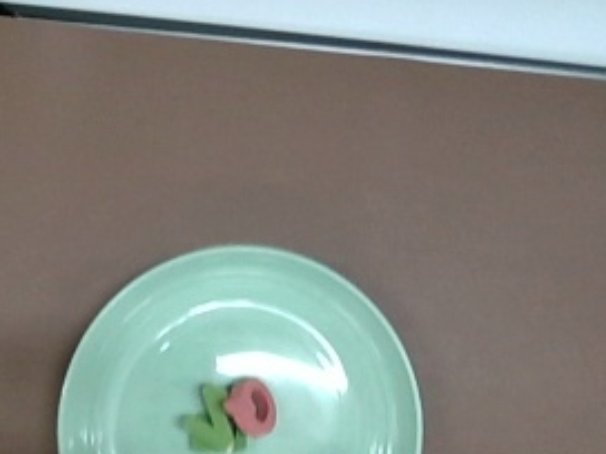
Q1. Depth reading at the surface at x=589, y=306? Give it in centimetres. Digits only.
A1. 52.9

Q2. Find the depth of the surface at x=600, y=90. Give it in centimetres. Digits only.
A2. 55.1

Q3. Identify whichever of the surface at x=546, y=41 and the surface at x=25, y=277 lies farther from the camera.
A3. surface at x=546, y=41

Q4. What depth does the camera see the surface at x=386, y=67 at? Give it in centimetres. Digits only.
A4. 53.3

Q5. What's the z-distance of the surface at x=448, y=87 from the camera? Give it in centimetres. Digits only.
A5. 53.7

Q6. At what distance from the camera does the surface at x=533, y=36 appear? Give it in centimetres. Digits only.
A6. 55.9

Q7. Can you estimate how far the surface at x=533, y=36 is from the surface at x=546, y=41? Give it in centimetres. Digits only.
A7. 0.9

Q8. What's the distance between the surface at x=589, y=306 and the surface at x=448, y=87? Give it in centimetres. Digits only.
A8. 15.4

